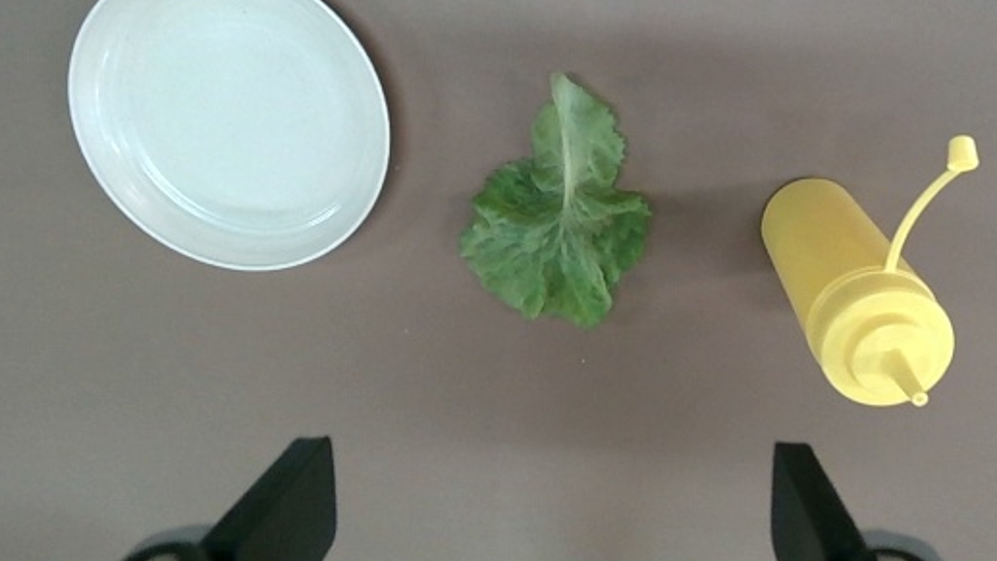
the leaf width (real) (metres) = 0.109
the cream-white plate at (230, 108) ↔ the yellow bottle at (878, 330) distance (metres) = 0.405
